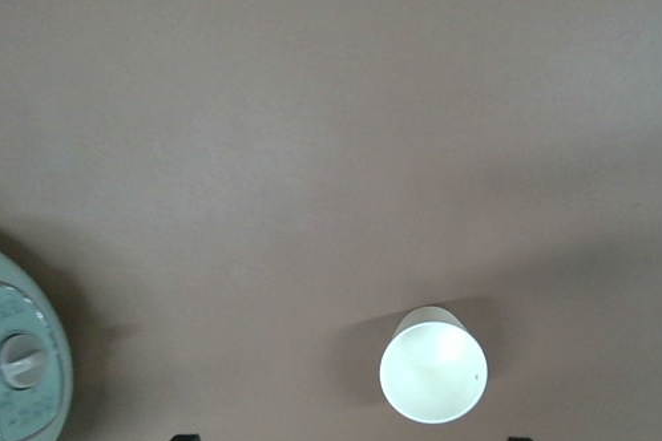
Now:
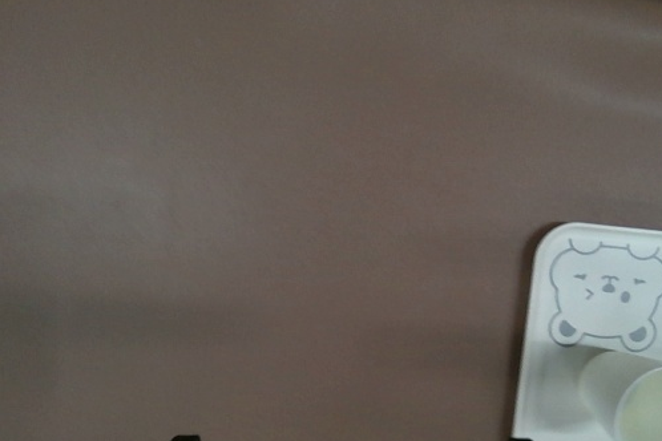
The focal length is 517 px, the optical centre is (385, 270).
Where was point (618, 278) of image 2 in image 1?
out of view
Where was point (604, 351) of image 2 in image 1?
out of view
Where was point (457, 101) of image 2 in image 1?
out of view
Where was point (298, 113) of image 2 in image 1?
out of view
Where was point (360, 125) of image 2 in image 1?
out of view
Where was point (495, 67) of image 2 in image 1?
out of view
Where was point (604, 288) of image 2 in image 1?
out of view
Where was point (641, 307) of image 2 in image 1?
out of view
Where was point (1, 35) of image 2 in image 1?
out of view
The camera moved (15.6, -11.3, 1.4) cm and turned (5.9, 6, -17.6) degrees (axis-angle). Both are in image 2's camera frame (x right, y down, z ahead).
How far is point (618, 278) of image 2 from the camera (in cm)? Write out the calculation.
Same point in image 1: out of view, so can't triangulate
Depth ≈ 42.7 cm
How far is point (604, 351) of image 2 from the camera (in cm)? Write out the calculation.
Same point in image 1: out of view, so can't triangulate
Depth ≈ 43.3 cm
